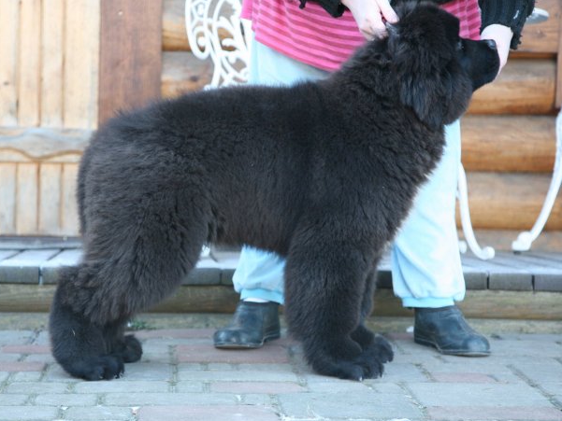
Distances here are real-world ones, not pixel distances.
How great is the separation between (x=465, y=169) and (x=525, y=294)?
1.15 metres

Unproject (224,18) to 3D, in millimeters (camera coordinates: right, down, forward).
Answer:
(-296, -1016, 4566)

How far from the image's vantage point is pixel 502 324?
4062mm

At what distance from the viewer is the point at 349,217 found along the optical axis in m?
2.99

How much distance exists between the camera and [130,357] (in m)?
3.19

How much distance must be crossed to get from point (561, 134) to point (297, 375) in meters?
2.34

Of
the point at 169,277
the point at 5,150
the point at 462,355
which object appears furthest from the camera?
the point at 5,150

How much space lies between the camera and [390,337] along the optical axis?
386 cm

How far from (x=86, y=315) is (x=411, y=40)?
4.75 ft

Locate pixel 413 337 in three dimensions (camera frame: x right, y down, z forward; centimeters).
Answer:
(58, 56, 381)

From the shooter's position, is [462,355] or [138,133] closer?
[138,133]

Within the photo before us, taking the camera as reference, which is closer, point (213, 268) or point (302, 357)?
point (302, 357)

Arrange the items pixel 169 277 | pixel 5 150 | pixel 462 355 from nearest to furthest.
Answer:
pixel 169 277 → pixel 462 355 → pixel 5 150

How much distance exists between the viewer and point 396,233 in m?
3.15

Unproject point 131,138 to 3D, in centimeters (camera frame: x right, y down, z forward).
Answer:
(-51, -25, 296)

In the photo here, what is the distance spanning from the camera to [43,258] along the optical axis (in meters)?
4.13

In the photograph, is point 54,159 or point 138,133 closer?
point 138,133

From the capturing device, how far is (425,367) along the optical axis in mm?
3300

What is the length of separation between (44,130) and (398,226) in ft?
7.90

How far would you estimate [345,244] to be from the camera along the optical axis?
9.82ft

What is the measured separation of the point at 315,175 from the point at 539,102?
94.9 inches

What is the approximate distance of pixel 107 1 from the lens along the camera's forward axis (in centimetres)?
469

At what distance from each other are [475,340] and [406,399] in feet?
2.59
